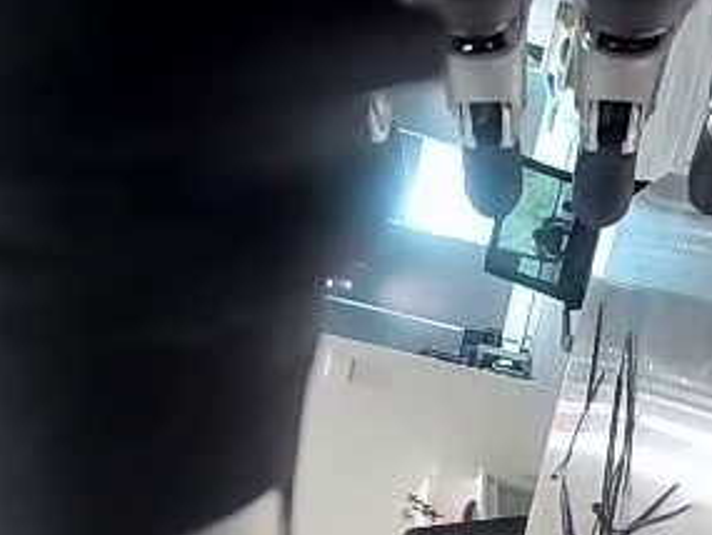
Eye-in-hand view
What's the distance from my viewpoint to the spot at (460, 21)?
5.5 inches
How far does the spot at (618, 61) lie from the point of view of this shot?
6.2 inches
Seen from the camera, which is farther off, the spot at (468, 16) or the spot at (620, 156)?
the spot at (620, 156)
